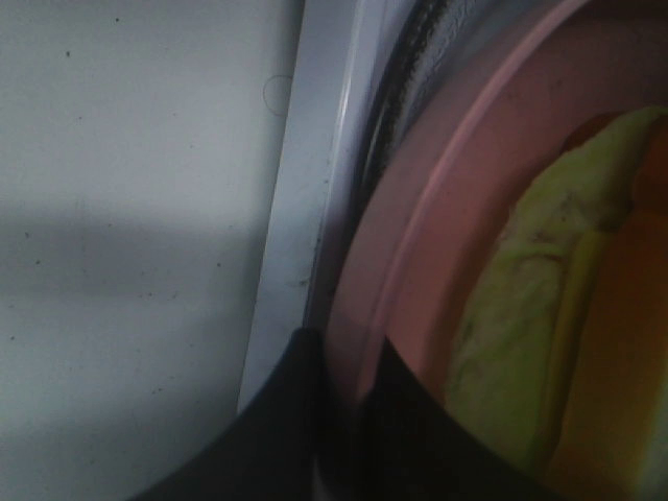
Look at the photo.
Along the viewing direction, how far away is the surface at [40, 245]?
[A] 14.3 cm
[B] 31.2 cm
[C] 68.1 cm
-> A
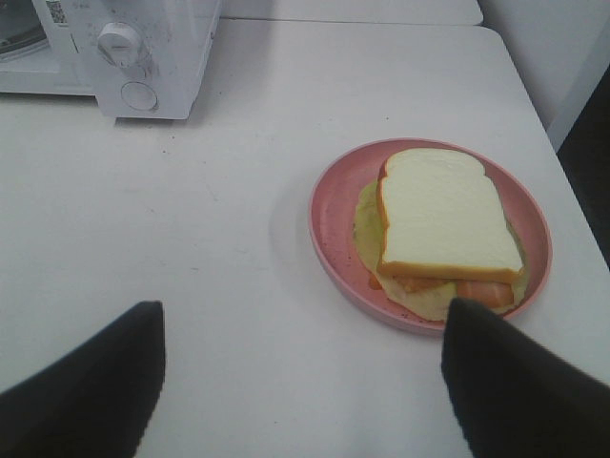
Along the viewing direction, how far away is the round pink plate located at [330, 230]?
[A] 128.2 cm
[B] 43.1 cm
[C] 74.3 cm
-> B
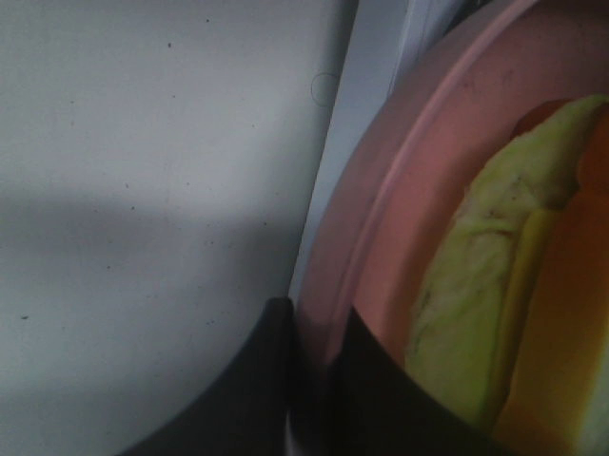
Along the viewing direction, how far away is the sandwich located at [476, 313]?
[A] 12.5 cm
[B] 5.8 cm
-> A
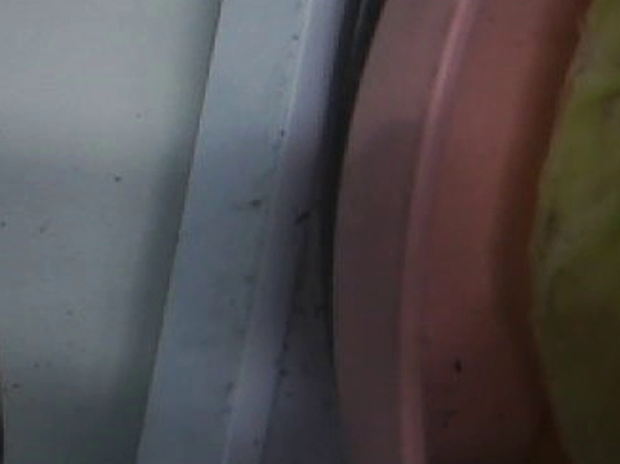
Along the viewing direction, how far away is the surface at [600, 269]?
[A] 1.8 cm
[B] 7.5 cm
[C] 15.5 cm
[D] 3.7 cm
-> C
